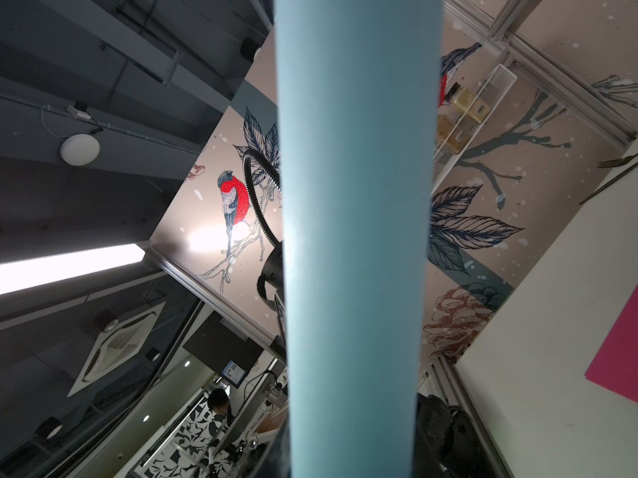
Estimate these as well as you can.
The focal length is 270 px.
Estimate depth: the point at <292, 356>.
71 mm
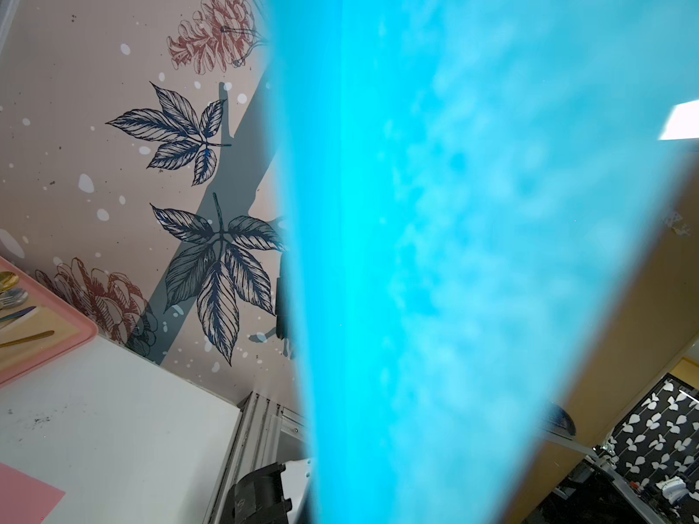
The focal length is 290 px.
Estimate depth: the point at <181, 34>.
519 mm
